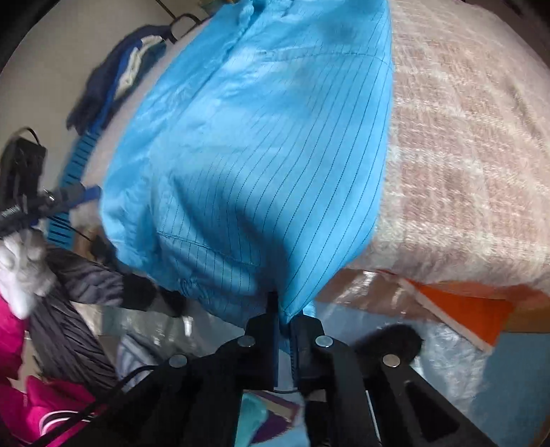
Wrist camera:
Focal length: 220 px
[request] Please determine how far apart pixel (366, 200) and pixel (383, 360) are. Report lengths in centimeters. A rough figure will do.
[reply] The distance is about 6 centimeters.
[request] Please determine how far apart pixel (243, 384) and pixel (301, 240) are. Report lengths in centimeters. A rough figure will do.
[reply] The distance is about 6 centimeters.
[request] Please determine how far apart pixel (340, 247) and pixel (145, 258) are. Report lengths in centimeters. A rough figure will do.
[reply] The distance is about 17 centimeters.
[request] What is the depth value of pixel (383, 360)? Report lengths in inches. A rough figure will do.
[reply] It's 2 inches away.
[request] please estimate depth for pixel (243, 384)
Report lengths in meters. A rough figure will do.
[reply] Maybe 0.06 meters.
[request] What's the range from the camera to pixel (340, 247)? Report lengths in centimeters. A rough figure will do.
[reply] Maybe 9 centimeters.
